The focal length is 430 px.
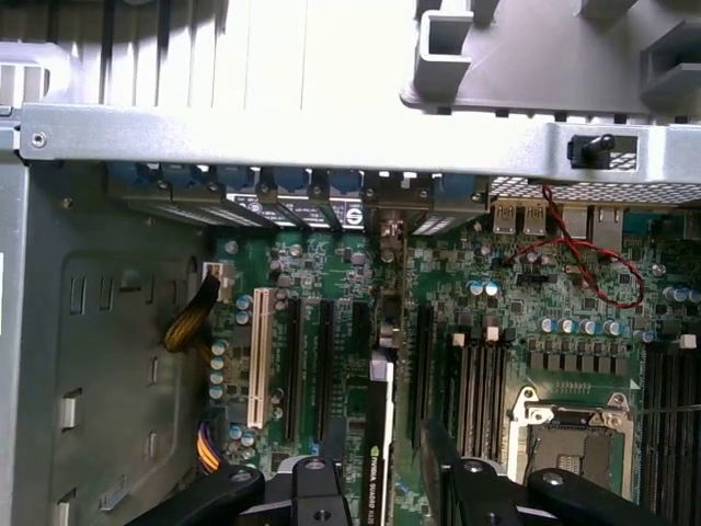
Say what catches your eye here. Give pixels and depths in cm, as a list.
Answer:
- gpu (380, 438): 20.3 cm
- motherboard (526, 328): 27.3 cm

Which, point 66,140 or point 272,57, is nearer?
point 66,140

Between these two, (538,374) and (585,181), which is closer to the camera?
(585,181)

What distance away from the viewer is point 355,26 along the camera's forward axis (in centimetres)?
29.7

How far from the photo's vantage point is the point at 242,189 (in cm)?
17.2

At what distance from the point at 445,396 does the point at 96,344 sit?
0.20 m

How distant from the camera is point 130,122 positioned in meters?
0.13

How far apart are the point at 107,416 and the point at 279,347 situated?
11.3 centimetres

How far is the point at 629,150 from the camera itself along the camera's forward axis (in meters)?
0.12

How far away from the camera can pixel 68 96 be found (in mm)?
166

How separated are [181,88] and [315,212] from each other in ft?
0.58

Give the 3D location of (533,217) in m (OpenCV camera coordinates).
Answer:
(0.111, -0.030, 0.258)

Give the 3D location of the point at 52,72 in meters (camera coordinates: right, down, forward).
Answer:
(-0.115, -0.076, 0.165)

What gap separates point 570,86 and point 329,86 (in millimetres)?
162

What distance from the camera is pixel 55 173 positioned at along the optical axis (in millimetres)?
144

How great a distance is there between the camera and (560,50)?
0.29 meters

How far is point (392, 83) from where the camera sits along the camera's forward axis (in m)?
0.29
